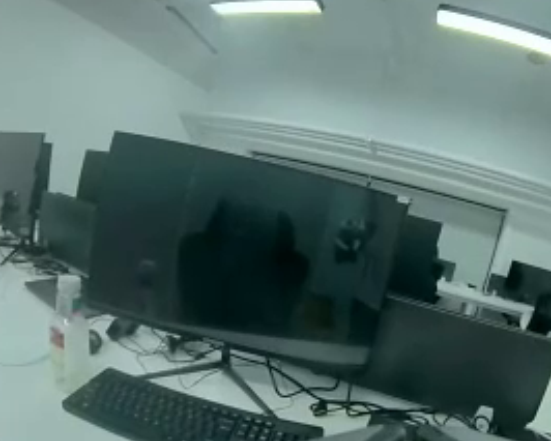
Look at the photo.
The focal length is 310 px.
[INFO] distance from camera to the spot at pixel (x=338, y=92): 3.86 m
[INFO] camera-to-spot at pixel (x=272, y=114) distance: 4.33 m
[INFO] measured depth of the spot at pixel (x=199, y=5): 3.94 m
[INFO] range the spot at pixel (x=272, y=114) to the spot at pixel (x=199, y=5): 1.73 m
